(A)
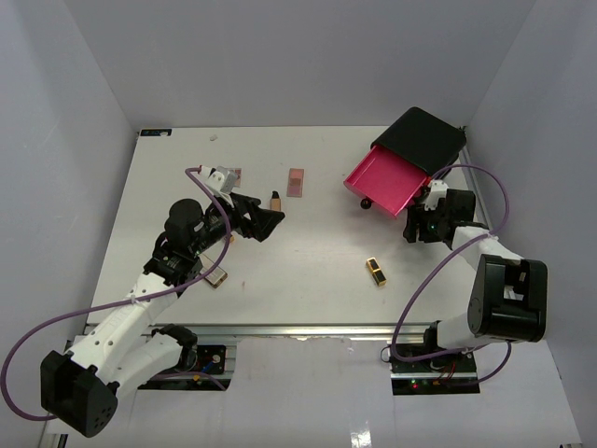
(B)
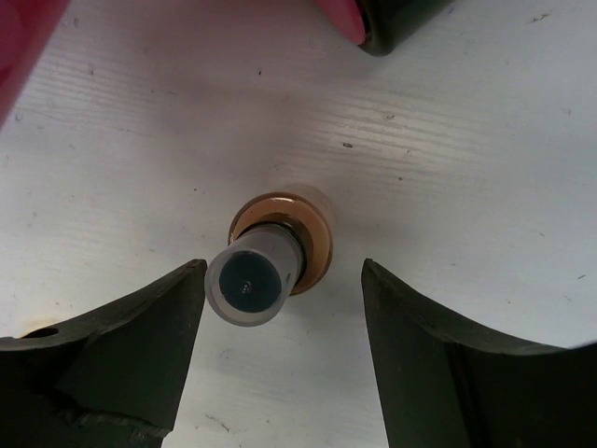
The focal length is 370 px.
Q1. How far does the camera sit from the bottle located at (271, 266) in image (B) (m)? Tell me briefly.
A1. Estimated at 0.081 m.

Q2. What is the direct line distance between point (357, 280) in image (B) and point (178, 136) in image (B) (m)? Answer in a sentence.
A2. I'd say 0.110 m.

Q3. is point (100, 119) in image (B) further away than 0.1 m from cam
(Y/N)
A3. Y

